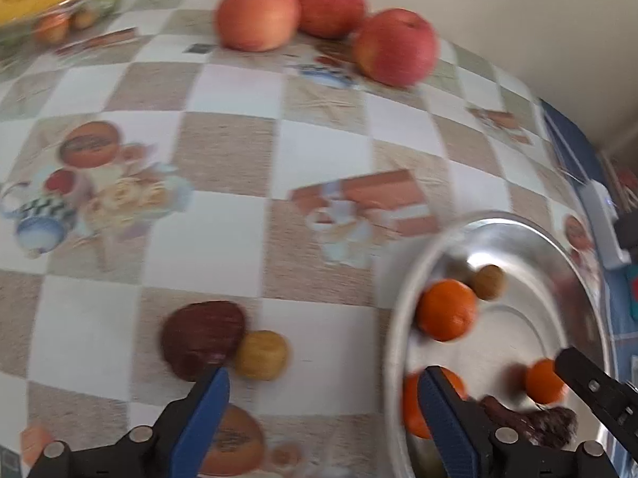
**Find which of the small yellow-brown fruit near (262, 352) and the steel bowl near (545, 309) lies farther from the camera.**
the steel bowl

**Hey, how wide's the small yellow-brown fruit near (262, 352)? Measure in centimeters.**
about 2.3 centimetres

